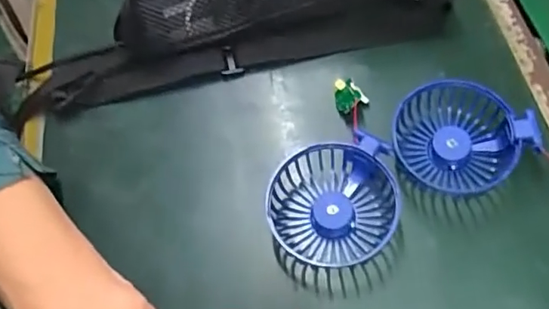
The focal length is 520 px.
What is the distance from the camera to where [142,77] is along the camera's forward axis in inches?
17.77

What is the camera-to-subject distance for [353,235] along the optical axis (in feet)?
1.204

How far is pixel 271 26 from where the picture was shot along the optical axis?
0.442 meters

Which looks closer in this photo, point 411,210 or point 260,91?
point 411,210

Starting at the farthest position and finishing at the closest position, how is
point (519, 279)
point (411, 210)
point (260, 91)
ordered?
point (260, 91) > point (411, 210) > point (519, 279)

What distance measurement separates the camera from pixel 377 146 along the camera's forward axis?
0.364 meters

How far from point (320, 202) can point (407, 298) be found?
87 millimetres

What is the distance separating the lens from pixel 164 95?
17.44 inches

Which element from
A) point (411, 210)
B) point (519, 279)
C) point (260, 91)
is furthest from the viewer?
point (260, 91)

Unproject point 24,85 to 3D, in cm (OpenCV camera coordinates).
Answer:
(-21.1, -6.0, 46.5)

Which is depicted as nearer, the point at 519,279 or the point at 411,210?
the point at 519,279

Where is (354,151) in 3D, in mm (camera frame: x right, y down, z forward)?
(58, -3, 366)

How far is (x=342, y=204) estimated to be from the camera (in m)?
0.362

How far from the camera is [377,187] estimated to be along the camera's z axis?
0.378 meters

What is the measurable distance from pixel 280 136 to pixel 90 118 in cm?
16.0

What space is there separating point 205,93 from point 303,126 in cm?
9.0

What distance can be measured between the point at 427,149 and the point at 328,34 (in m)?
0.135

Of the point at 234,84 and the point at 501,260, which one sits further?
the point at 234,84

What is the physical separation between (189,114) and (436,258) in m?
0.221

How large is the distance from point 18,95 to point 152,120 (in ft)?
0.412

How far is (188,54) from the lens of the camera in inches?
17.54

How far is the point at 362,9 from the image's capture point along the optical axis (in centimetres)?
44.1

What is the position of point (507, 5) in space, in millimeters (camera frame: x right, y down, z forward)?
(212, -135, 450)
